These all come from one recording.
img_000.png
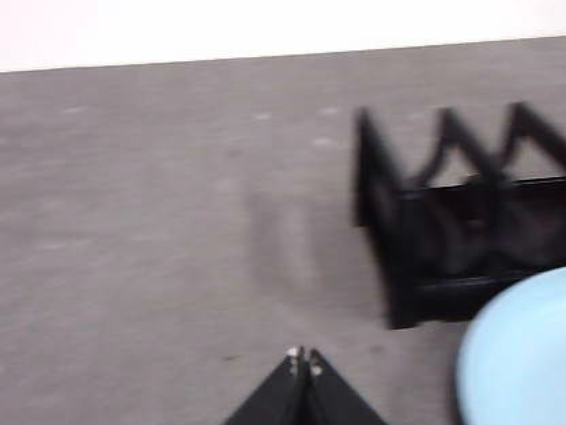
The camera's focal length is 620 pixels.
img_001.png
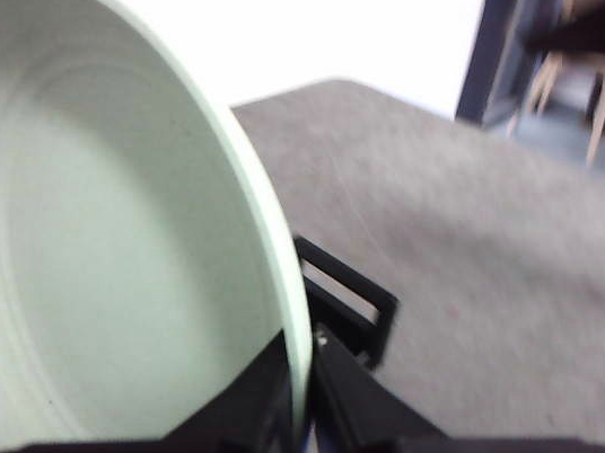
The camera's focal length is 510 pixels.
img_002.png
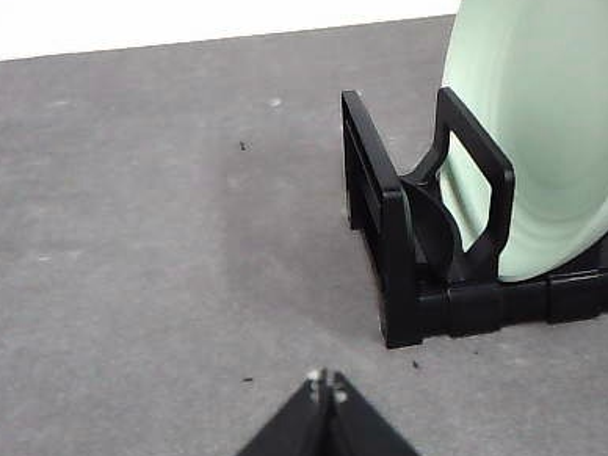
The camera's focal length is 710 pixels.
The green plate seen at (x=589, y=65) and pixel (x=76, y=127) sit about 39 cm from each other.
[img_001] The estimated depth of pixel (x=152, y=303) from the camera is 17 cm.
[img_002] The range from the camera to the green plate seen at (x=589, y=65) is 31 cm.
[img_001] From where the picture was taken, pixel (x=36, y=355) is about 21 cm away.
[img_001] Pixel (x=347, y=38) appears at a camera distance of 108 cm.
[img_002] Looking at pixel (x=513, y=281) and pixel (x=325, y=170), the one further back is pixel (x=325, y=170).
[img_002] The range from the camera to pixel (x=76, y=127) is 57 cm.
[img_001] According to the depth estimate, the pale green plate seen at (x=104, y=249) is 18 cm from the camera.
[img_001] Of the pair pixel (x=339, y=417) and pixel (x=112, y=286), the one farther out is pixel (x=112, y=286).
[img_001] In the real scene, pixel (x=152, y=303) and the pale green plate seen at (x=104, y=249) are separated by 3 cm, point to point.
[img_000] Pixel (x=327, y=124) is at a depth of 56 cm.
